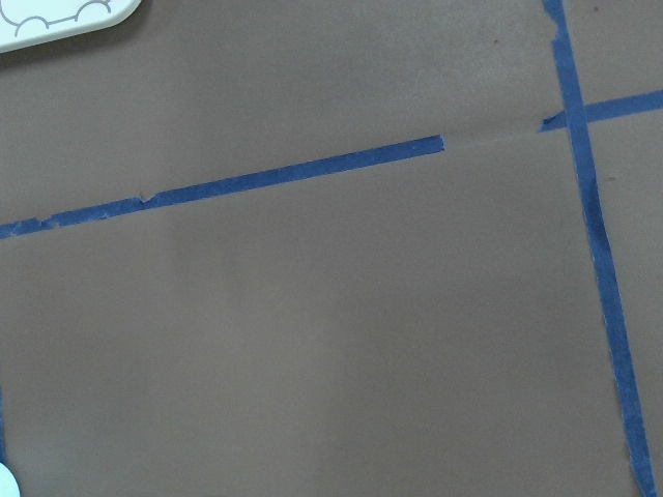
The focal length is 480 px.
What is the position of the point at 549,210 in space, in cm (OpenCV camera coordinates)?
(12.0, -2.0, 26.5)

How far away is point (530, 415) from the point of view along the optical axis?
26.1 cm

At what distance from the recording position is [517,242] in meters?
0.268

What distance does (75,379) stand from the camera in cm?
31.9

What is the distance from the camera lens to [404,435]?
274 millimetres

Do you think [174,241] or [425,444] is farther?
[174,241]

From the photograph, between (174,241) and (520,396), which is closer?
(520,396)

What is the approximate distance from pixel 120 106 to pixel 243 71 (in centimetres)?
8.9

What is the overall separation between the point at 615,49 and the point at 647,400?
7.49 inches

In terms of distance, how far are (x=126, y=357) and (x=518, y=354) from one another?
0.793 ft

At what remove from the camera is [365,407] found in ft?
0.918

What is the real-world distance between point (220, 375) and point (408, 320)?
122 mm

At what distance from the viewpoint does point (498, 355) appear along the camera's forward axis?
0.874 ft

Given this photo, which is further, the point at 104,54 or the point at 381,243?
the point at 104,54

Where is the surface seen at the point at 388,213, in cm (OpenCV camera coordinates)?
(3.3, -2.0, 28.3)

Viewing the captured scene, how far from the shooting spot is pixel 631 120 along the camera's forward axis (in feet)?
0.851

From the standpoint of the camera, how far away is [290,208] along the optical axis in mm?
295

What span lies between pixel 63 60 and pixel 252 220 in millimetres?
182

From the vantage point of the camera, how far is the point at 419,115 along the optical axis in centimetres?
28.2

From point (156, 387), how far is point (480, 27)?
0.296m

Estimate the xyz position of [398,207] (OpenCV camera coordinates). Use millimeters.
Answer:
(39, -23, 282)
